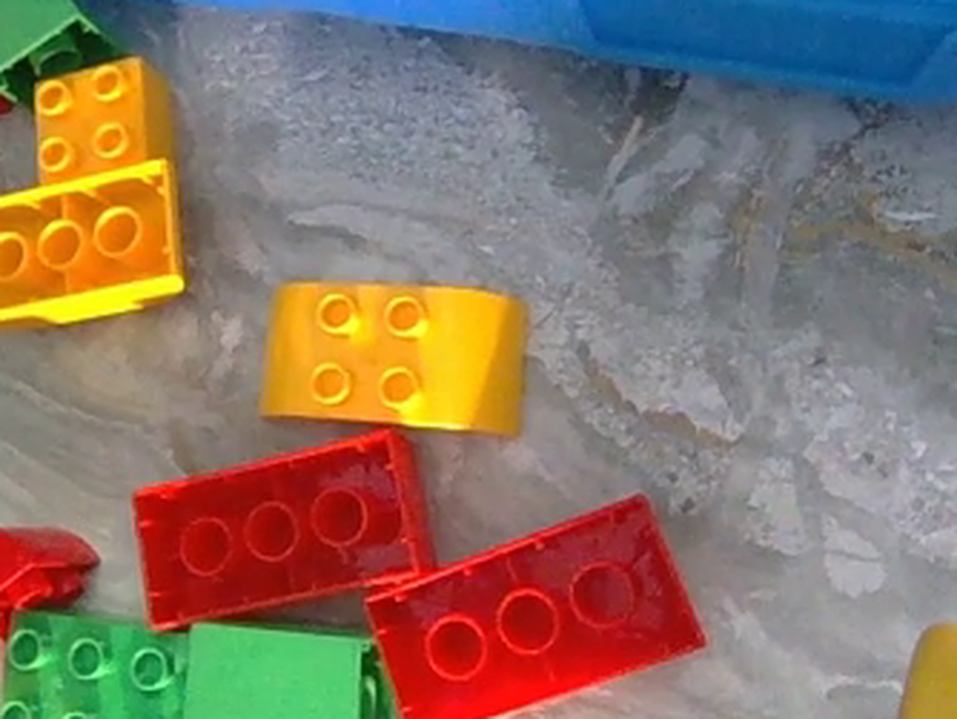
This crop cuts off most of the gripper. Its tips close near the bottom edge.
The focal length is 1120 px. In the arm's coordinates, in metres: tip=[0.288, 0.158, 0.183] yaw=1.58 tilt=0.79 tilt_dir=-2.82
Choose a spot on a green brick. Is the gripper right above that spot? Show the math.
Green brick: at (287, 714)
Spot straight below the gripper: (574, 640)
Offset right in the image ≈ -0.057 m
Offset up in the image ≈ -0.014 m
Image right, in the arm's axes = (cos(yaw), sin(yaw)) = (cos(1.58), sin(1.58)) = (-0.009, 1.000)
Image up, in the arm's axes = (-sin(yaw), cos(yaw)) = (-1.000, -0.009)
Move = offset right * image right + offset up * image up = -0.057 * (-0.009, 1.000) + (-0.014) * (-1.000, -0.009) = (0.015, -0.057) m
Target = tip + move = (0.288, 0.158) + (0.015, -0.057) = (0.303, 0.101) m
Length of the move = sqrt(0.015^2 + (-0.057)^2) = 0.059 m
Lined up (within 0.02 m)? 0.059 >= 0.02, so no
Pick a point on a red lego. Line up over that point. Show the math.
Red lego: at (563, 608)
Spot straight below the gripper: (574, 640)
Offset right in the image ≈ -0.002 m
Offset up in the image ≈ 0.006 m
Image right, in the arm's axes = (cos(yaw), sin(yaw)) = (cos(1.58), sin(1.58)) = (-0.009, 1.000)
Image up, in the arm's axes = (-sin(yaw), cos(yaw)) = (-1.000, -0.009)
Move = offset right * image right + offset up * image up = -0.002 * (-0.009, 1.000) + 0.006 * (-1.000, -0.009) = (-0.006, -0.002) m
Target = tip + move = (0.288, 0.158) + (-0.006, -0.002) = (0.282, 0.156) m
Length of the move = sqrt((-0.006)^2 + (-0.002)^2) = 0.006 m
Lined up before the move (within 0.02 m)? 0.006 < 0.02, so yes
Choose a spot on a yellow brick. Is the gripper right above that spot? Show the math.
Yellow brick: at (359, 350)
Spot straight below the gripper: (574, 640)
Offset right in the image ≈ -0.043 m
Offset up in the image ≈ 0.063 m
Image right, in the arm's axes = (cos(yaw), sin(yaw)) = (cos(1.58), sin(1.58)) = (-0.009, 1.000)
Image up, in the arm's axes = (-sin(yaw), cos(yaw)) = (-1.000, -0.009)
Move = offset right * image right + offset up * image up = -0.043 * (-0.009, 1.000) + 0.063 * (-1.000, -0.009) = (-0.063, -0.044) m
Target = tip + move = (0.288, 0.158) + (-0.063, -0.044) = (0.225, 0.114) m
Length of the move = sqrt((-0.063)^2 + (-0.044)^2) = 0.077 m
Lined up (within 0.02 m)? 0.077 >= 0.02, so no
